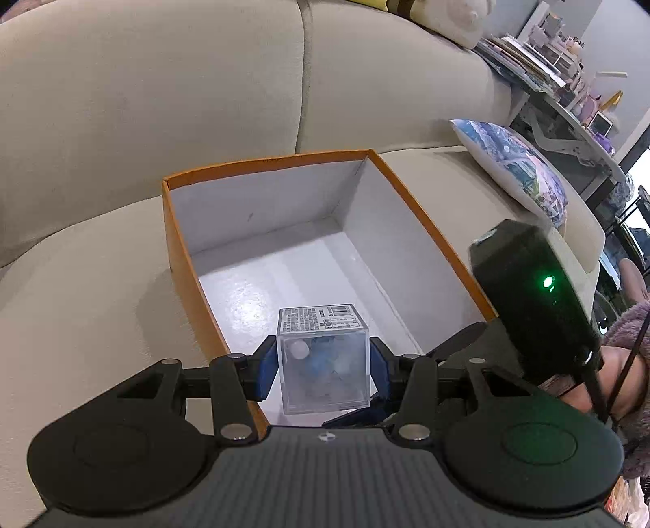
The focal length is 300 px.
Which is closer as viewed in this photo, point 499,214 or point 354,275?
point 354,275

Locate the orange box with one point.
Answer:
(190,280)

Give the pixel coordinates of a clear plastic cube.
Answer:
(323, 362)

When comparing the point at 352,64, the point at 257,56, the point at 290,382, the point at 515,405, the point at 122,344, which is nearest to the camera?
the point at 515,405

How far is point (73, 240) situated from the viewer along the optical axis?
25.9cm

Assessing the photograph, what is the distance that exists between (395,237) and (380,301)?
74 millimetres

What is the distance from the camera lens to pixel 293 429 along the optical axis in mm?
61

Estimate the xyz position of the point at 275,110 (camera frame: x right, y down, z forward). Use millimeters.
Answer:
(-80, -240, 408)

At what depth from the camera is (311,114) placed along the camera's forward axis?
17.83 inches

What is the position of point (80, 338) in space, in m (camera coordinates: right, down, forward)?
(-0.234, 0.064, 0.210)

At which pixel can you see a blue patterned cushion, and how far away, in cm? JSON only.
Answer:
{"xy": [516, 170], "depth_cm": 53.2}

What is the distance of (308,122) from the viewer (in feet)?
1.507

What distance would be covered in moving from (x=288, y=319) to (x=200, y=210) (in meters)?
0.159

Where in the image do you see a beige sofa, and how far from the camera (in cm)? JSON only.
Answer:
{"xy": [162, 102], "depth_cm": 29.5}

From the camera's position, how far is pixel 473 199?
57.5 cm

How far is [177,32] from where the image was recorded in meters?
0.254

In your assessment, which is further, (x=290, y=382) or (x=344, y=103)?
(x=344, y=103)

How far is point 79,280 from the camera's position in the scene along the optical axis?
23.9 centimetres

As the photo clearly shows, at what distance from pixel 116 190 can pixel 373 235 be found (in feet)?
1.089

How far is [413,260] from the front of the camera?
31.3cm

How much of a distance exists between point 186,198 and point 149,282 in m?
0.104
